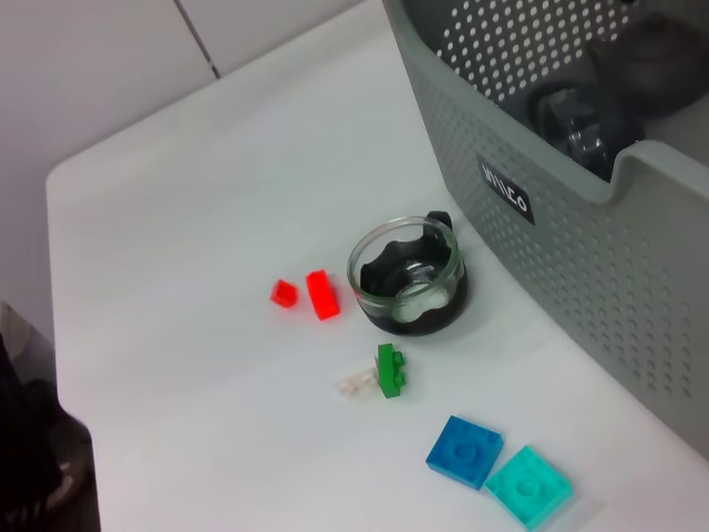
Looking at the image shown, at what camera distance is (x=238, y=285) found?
548 millimetres

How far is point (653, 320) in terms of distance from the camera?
0.940 feet

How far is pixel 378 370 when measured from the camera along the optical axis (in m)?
0.423

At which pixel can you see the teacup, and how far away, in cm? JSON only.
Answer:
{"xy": [408, 277], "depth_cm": 46.9}

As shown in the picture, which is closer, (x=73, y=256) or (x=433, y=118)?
(x=433, y=118)

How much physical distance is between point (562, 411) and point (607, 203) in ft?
0.510

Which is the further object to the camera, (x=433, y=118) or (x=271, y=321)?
(x=271, y=321)

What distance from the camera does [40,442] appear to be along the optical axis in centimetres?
139.2

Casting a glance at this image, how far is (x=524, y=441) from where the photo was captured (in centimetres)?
37.0

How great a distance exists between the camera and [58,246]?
69.1cm

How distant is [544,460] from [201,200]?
0.425 m

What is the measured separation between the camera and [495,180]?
1.196 feet

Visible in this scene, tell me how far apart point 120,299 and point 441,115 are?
13.44 inches

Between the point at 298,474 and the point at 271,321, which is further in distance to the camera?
the point at 271,321

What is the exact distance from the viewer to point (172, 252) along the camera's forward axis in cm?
61.3

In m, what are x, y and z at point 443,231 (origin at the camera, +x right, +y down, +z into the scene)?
(0.054, -0.025, 0.435)

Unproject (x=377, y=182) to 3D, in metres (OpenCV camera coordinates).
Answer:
(0.014, -0.075, 0.574)

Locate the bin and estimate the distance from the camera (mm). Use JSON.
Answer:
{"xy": [577, 233], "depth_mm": 305}

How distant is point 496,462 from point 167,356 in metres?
0.274
